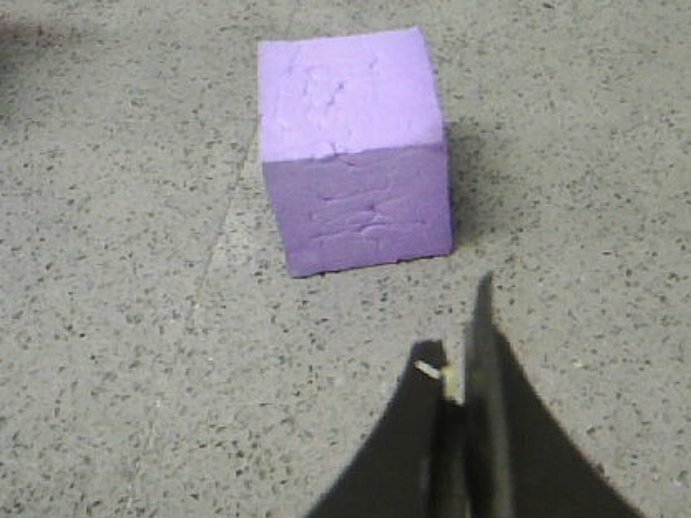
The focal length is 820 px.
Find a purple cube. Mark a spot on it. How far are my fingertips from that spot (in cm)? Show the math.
Where the fingertips would meet: pixel (467, 401), depth ≈ 11.7 cm
Purple cube: pixel (354, 146), depth ≈ 25.4 cm
Forward = object depth - fingertip depth = 25.4 - 11.7 = 13.7 cm
Right of the fingertips ≈ -3.2 cm
Down from the fingertips ≈ -4.1 cm
Distance = √(forward² + right² + down²) = √(13.7² + (-3.2)² + (-4.1)²) = 14.7 cm
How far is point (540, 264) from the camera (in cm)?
29.3
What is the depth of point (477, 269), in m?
0.292
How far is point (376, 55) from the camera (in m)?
0.284
